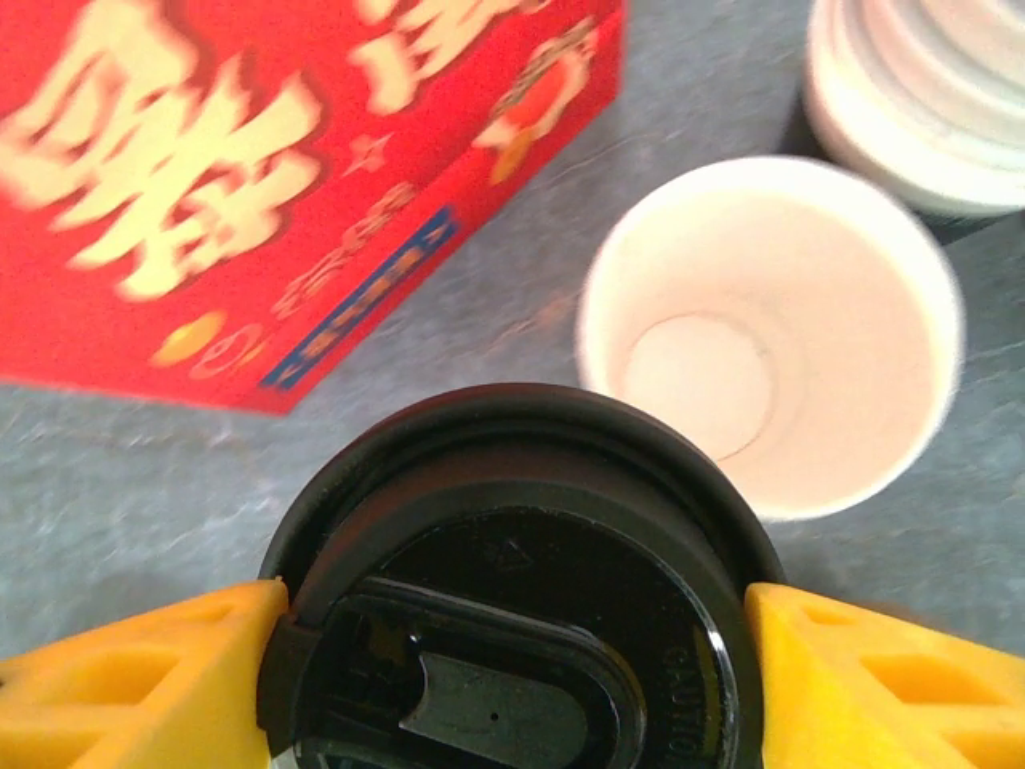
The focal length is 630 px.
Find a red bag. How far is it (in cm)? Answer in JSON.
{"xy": [242, 161], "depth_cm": 14.5}
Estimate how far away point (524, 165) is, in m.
0.261
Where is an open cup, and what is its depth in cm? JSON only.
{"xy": [769, 337], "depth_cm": 24.4}
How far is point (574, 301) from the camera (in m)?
0.269
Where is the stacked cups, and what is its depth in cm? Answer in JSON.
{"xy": [929, 82], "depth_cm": 13.2}
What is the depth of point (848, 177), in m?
0.152
